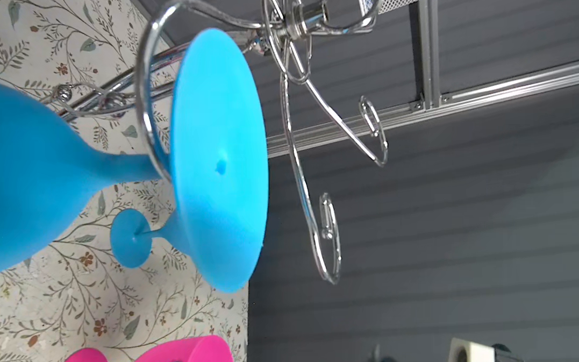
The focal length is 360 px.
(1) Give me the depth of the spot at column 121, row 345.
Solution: 0.443 m
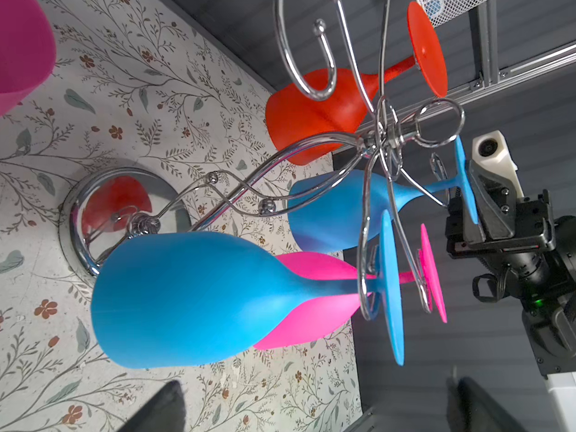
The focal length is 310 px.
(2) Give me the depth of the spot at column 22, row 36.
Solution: 0.211 m
